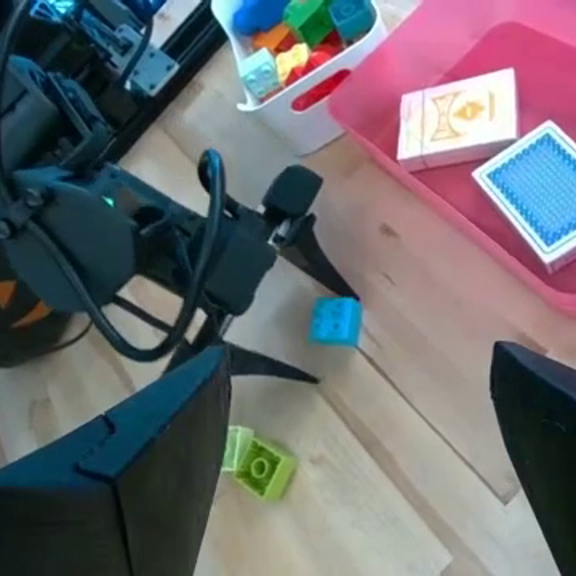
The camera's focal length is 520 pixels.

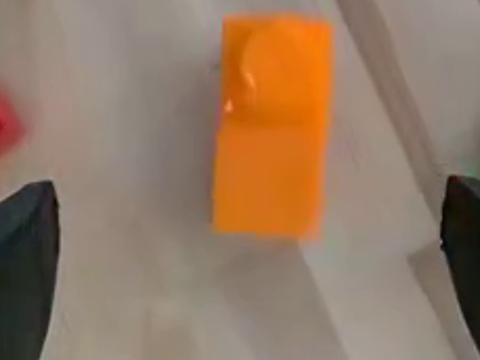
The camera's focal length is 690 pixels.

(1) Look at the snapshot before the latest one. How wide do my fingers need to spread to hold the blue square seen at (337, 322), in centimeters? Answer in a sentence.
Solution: The blue square seen at (337, 322) has a width of 3.7 centimetres.
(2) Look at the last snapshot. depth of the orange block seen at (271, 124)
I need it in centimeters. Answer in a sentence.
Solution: The orange block seen at (271, 124) sits 18.5 centimetres from the camera.
